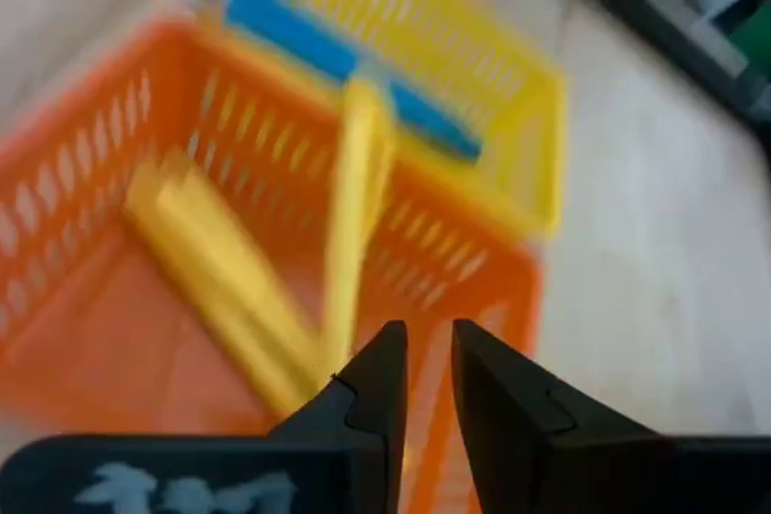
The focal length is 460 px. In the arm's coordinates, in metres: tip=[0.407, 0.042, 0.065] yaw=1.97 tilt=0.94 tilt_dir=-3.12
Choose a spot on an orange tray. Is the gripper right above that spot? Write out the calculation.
Orange tray: pixel (64, 334)
Spot straight below the gripper: (319, 396)
Error right in the image ≈ -0.082 m
Error up in the image ≈ 0.009 m
Image right, in the arm's axes = (cos(yaw), sin(yaw)) = (cos(1.97), sin(1.97)) = (-0.389, 0.921)
Image up, in the arm's axes = (-sin(yaw), cos(yaw)) = (-0.921, -0.389)
Move = error right · image right + error up · image up = -0.082 · (-0.389, 0.921) + 0.009 · (-0.921, -0.389) = (0.024, -0.079) m
Target = tip + move = (0.407, 0.042) + (0.024, -0.079) = (0.431, -0.037) m
Distance to move = √(0.024² + (-0.079)²) = 0.083 m
Lined up (within 0.02 m)? 0.083 ≥ 0.02, so no
